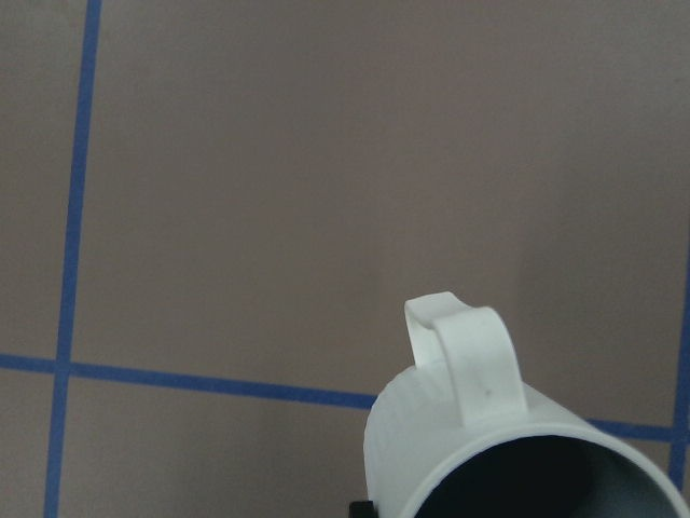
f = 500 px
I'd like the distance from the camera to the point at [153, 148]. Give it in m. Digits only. 0.317
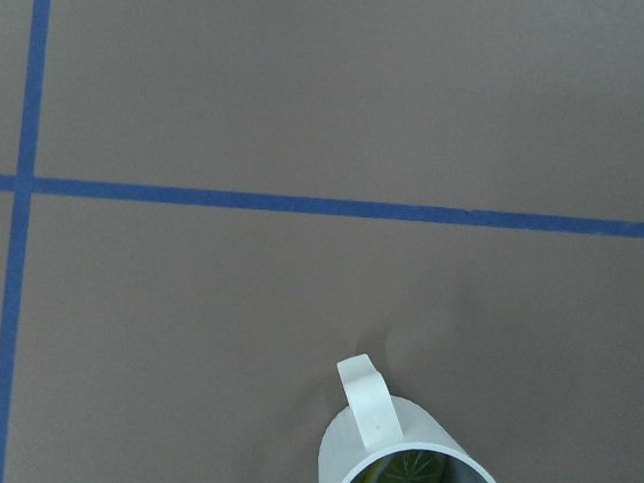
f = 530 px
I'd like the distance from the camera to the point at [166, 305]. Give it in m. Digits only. 0.315
